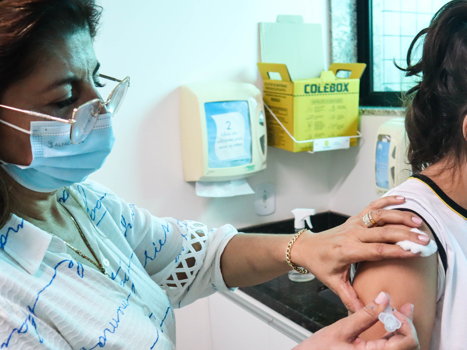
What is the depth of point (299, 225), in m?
1.947
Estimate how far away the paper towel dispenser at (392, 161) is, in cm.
182.7
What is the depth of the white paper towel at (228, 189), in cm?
195.2
